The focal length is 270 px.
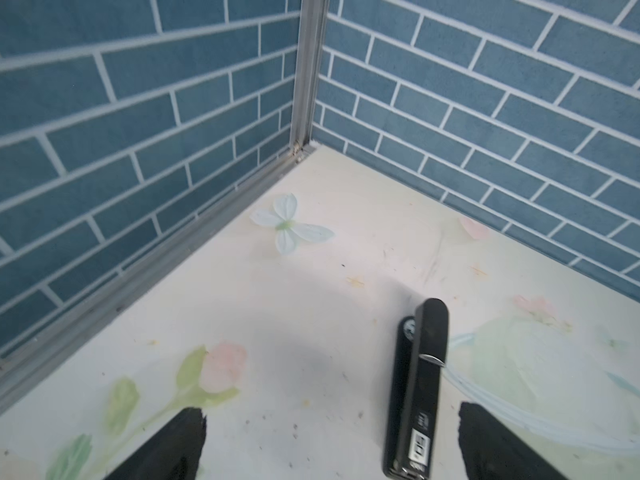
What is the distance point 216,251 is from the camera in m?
0.33

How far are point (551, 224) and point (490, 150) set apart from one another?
16.2cm

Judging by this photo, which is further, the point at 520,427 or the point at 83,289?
the point at 83,289

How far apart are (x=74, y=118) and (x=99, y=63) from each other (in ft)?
0.16

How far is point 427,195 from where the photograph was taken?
49.6 cm

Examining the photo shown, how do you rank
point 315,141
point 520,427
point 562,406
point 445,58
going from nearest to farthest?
point 520,427, point 562,406, point 445,58, point 315,141

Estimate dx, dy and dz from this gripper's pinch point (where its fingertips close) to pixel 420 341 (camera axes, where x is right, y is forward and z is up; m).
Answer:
(0.087, 0.145, -0.033)

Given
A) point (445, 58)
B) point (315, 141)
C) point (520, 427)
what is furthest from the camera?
point (315, 141)

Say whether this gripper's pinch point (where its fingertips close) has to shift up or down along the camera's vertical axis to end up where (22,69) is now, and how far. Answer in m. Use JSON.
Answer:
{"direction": "up", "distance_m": 0.165}

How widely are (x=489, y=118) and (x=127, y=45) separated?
1.471 feet

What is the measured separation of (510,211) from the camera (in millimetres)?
454

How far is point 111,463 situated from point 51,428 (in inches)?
2.14

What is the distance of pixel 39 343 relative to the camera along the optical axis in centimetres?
25.0

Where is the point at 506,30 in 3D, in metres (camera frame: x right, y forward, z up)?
(0.240, 0.346, 0.251)

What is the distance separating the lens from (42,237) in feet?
0.84

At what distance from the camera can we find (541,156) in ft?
1.30

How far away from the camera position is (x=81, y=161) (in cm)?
26.0

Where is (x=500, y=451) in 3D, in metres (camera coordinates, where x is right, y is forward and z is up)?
(0.046, 0.065, -0.051)

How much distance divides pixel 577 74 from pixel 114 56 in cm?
51.6

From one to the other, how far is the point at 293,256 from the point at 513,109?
0.37 metres

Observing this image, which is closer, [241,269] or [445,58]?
[241,269]

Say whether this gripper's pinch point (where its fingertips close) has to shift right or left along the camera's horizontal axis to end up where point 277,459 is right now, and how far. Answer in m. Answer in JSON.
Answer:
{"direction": "left", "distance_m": 0.038}

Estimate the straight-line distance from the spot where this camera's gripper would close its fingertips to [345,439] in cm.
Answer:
17.0

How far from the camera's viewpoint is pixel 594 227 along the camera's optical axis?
0.41 metres

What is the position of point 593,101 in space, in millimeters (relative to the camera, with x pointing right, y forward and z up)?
(358, 342, 169)

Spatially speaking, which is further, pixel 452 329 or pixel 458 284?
pixel 458 284

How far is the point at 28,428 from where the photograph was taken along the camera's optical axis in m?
0.20
